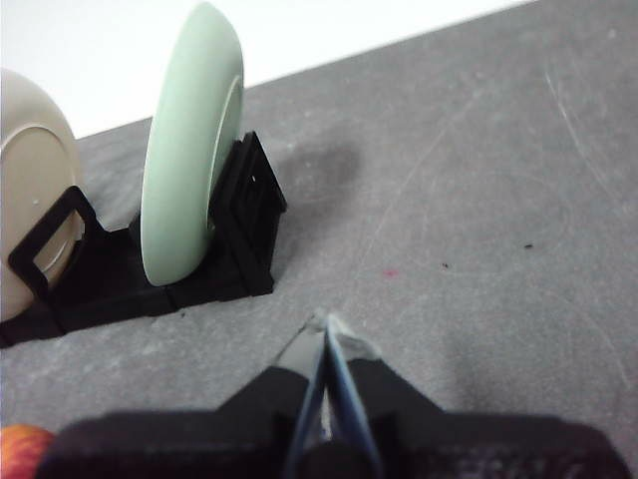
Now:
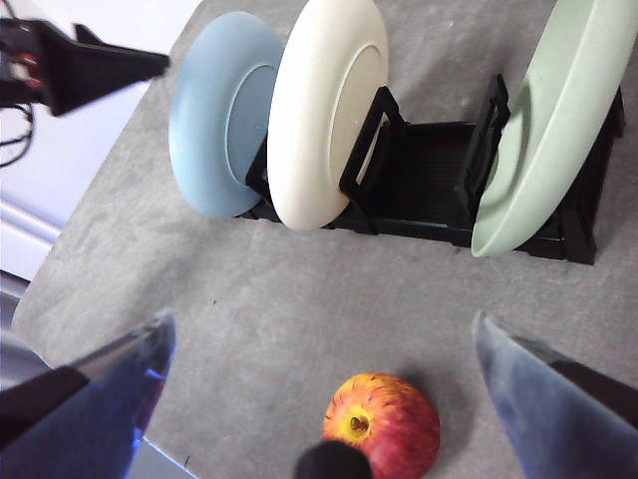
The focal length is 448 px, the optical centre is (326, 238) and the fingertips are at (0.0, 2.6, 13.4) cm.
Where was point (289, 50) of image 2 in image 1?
out of view
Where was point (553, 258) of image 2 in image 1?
[240, 298]
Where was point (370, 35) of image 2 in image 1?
[42, 118]
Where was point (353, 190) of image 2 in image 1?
[31, 274]
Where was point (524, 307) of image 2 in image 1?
[216, 344]
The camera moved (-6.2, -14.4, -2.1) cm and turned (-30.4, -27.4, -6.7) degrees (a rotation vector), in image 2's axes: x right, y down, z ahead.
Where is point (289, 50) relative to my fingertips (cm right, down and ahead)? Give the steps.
In image 1: out of view, so can't triangulate
Estimated depth ≈ 28.1 cm
Right of the camera = (x - centre x) × depth / focal length = (289 - 326) × 28.1 / 448 = -2.3 cm
Down from the camera = (y - centre y) × depth / focal length = (50 - 238) × 28.1 / 448 = -11.8 cm
Offset = (right, down, depth) - fingertips = (-2.3, -11.8, 28.1) - (0.0, 2.6, 13.4) = (-2.3, -14.4, 14.7) cm
Between the fingers? no
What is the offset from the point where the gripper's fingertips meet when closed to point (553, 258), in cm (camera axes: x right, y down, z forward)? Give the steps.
In image 1: (240, 298)
Lens distortion: small
With the camera's turn undone = (240, 298) rotated by (30.4, 27.4, 6.7) degrees = (475, 46)
Disparity in y = 46 - 258 = -212 px
Pixels from centre = 46 - 238 = -192 px
Depth = (focal length × move down - pixels from centre × move ahead) / disparity = (448 × (-14.4) - (-192) × (-2.1)) / (-212) = (-6451.2 - 403.2) / (-212) = -6854.4 / (-212) = 32.3 cm
Right of the camera ≈ 16.2 cm
Down from the camera ≈ 1.5 cm
Offset = (right, down, depth) - fingertips = (16.2, 1.5, 32.3) - (0.0, 2.6, 13.4) = (16.2, -1.1, 18.9) cm
Between the fingers? no
